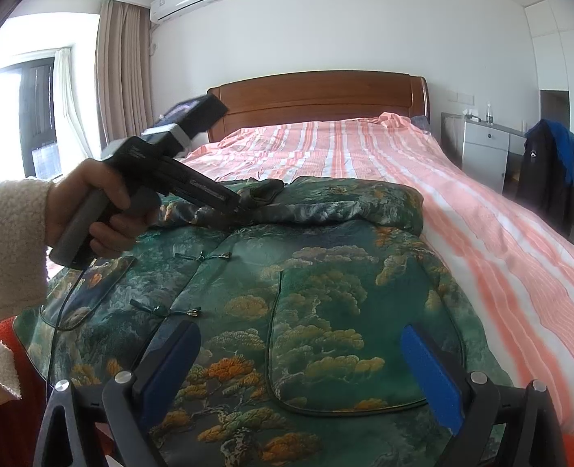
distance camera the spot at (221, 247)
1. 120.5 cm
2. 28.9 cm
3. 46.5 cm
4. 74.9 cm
2.
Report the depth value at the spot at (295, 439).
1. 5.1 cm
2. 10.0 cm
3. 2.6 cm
2.
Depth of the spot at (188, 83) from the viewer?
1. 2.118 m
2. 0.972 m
1.
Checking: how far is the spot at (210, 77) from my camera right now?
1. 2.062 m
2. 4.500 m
1.
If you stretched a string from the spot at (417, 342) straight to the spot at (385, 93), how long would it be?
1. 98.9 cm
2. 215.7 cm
2.
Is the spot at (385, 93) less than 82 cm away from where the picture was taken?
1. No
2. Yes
1.
